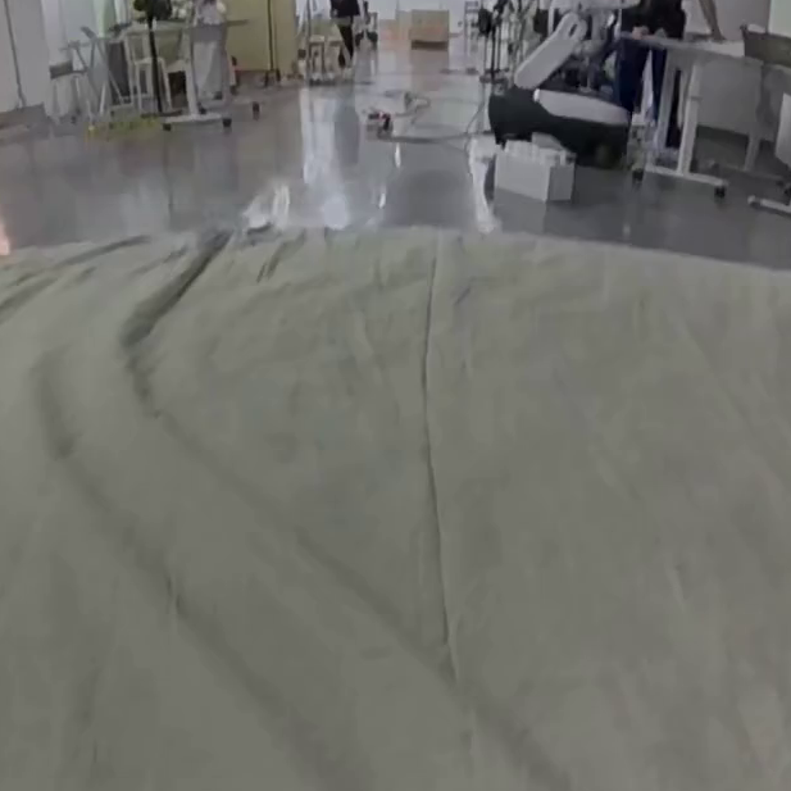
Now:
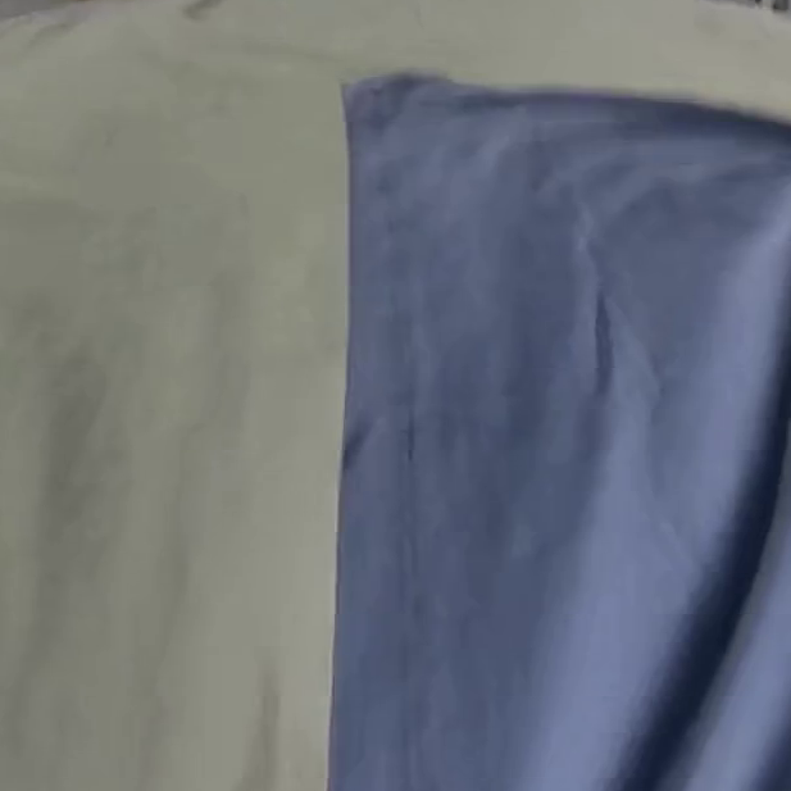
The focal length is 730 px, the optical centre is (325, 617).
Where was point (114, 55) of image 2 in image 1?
[8, 413]
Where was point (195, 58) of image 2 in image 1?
[90, 462]
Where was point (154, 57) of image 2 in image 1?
[48, 436]
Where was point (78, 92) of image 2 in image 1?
out of view
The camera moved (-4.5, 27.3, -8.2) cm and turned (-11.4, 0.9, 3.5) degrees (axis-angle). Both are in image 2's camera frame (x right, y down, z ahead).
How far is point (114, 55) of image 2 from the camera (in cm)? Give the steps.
In image 1: (8, 413)
Lens distortion: too large to triangulate
Depth by eye ~ 48.4 cm
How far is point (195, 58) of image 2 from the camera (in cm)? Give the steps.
In image 1: (90, 462)
Lens distortion: too large to triangulate
Depth by eye ~ 44.6 cm
